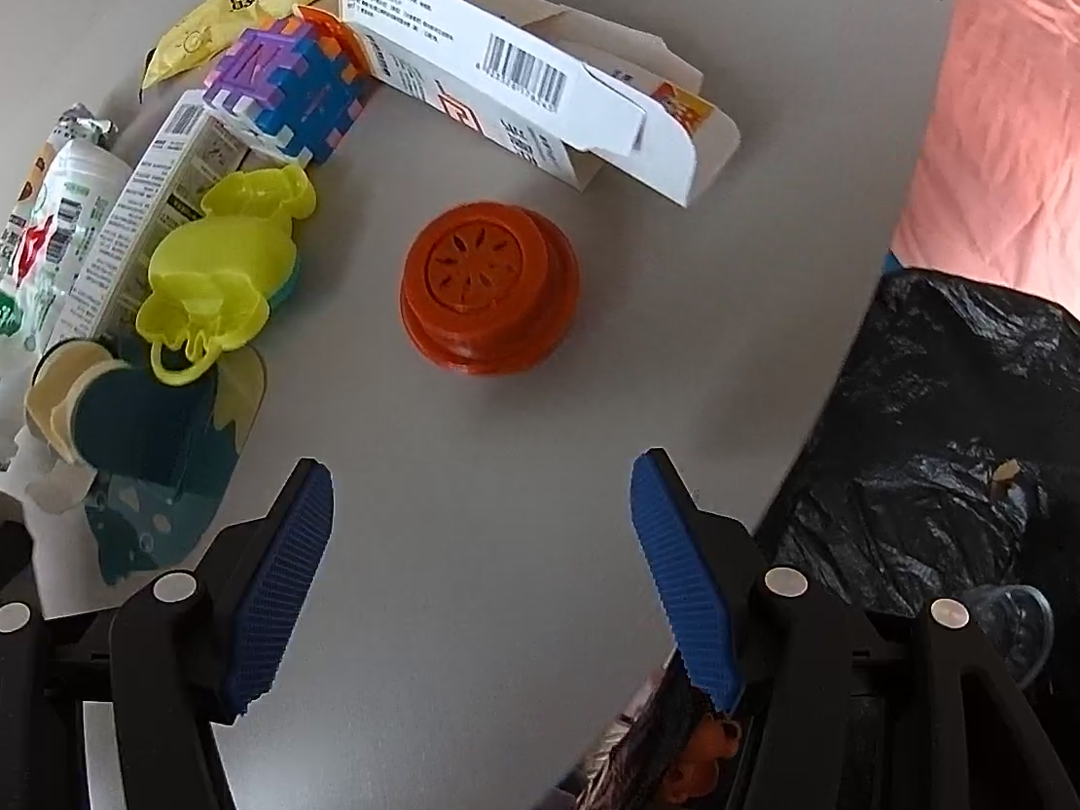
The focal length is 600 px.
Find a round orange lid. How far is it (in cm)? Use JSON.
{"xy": [489, 283], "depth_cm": 13.5}
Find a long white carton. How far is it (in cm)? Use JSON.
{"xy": [570, 91], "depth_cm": 13.0}
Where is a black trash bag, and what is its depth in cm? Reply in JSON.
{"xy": [981, 442], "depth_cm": 28.9}
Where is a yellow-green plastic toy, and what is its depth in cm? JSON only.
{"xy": [219, 275], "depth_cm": 15.9}
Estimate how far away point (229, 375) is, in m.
0.185
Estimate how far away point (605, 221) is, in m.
0.167
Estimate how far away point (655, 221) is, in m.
0.163
